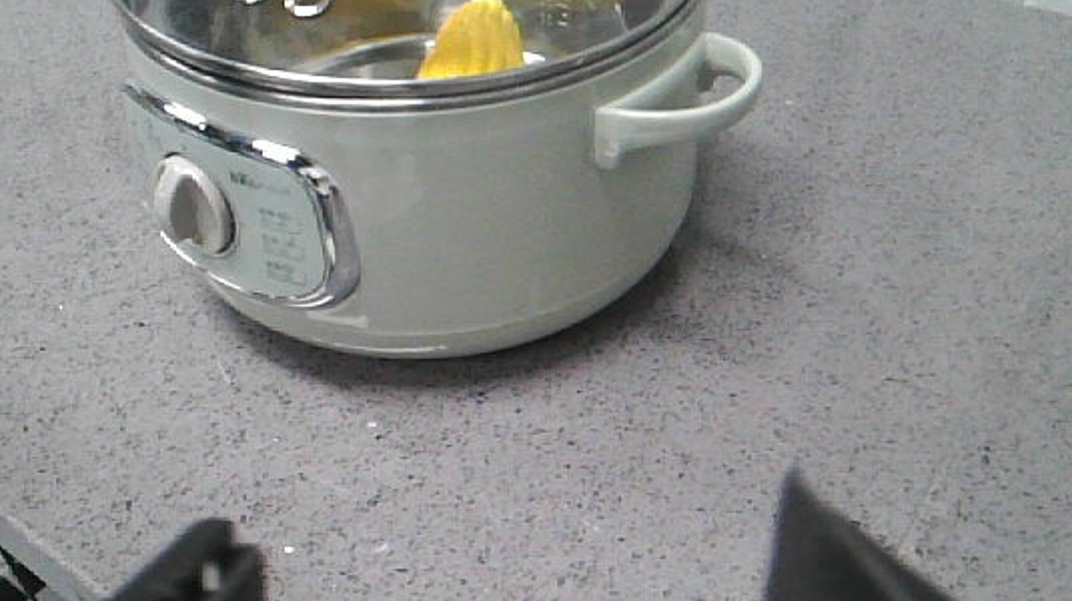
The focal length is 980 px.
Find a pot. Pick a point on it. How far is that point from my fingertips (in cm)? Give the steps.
Where the fingertips would meet: pixel (516, 581), depth ≈ 11.7 cm
Pot: pixel (401, 215), depth ≈ 34.7 cm
Forward = object depth − fingertip depth = 34.7 − 11.7 = 23.0 cm
Right of the fingertips ≈ -3.4 cm
Down from the fingertips ≈ -6.6 cm
Distance = √(forward² + right² + down²) = √(23.0² + (-3.4)² + (-6.6)²) = 24.2 cm
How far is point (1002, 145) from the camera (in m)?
0.533
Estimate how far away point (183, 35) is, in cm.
39.8
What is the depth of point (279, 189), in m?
0.341
